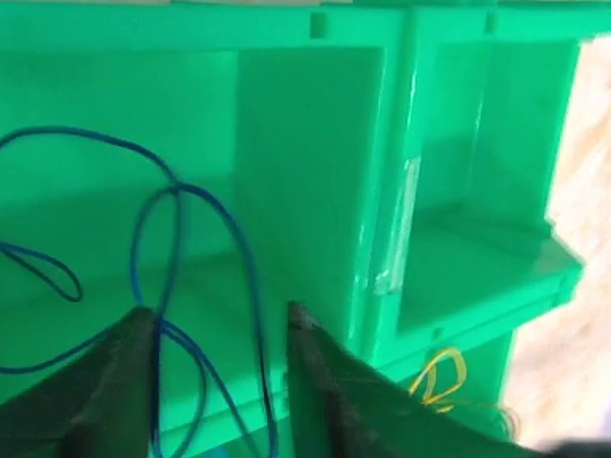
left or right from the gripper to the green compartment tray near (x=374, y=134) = right
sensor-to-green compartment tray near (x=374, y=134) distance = 185 mm
